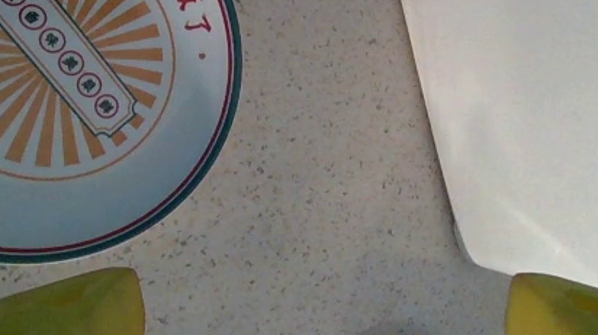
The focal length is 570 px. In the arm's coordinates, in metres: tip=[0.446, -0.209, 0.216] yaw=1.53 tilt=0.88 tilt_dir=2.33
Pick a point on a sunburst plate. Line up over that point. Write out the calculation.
Sunburst plate: at (32, 52)
Going straight down, the gripper lands at: (39, 212)
Gap right in the picture ≈ -0.006 m
Gap up in the picture ≈ 0.070 m
Picture right, in the arm's axes = (cos(yaw), sin(yaw)) = (cos(1.53), sin(1.53)) = (0.041, 0.999)
Picture up, in the arm's axes = (-sin(yaw), cos(yaw)) = (-0.999, 0.041)
Move = gap right · picture right + gap up · picture up = -0.006 · (0.041, 0.999) + 0.070 · (-0.999, 0.041) = (-0.070, -0.003) m
New position = tip + move = (0.446, -0.209) + (-0.070, -0.003) = (0.376, -0.212) m
Distance to move = √((-0.070)² + (-0.003)²) = 0.070 m
Lined up already (within 0.02 m)? 0.070 ≥ 0.02, so no
